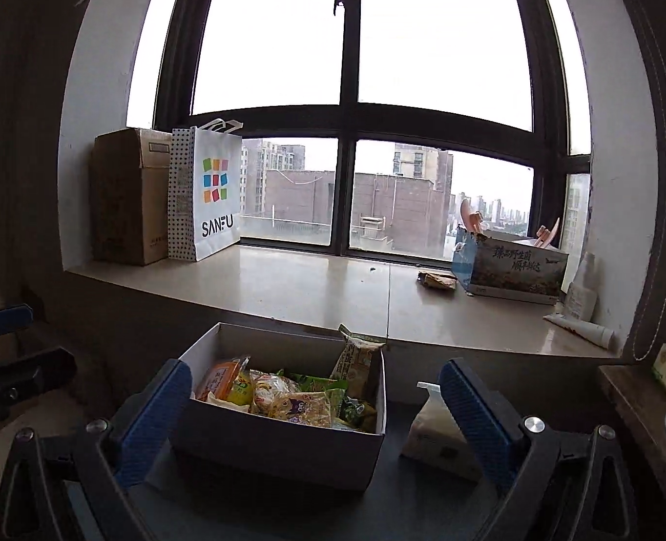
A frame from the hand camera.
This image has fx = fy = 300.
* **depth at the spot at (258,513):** 10.5 in.
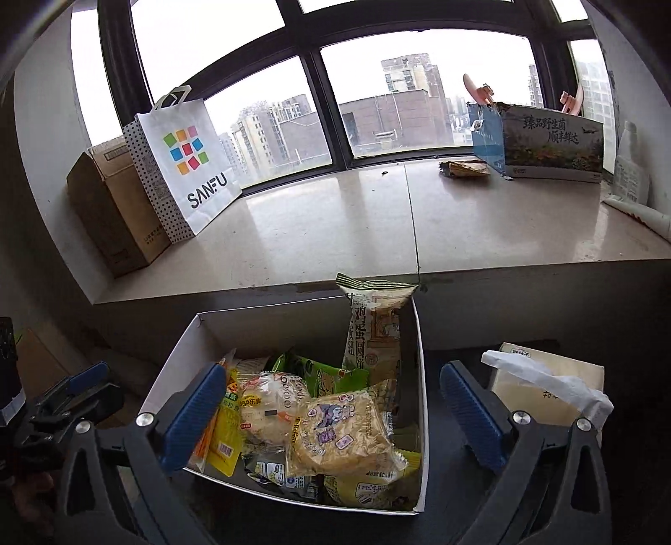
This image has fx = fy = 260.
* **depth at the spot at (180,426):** 2.6 in.
